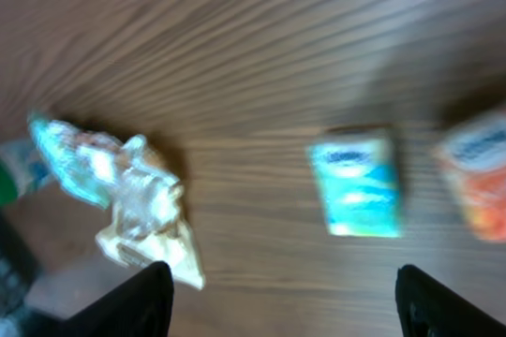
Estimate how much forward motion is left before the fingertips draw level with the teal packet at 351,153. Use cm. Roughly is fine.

about 11 cm

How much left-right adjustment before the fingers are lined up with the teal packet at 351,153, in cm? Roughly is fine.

4 cm to the right

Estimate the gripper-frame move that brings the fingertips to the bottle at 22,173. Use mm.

325 mm to the left / 86 mm down / 252 mm forward

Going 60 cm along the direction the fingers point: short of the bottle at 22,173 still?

no

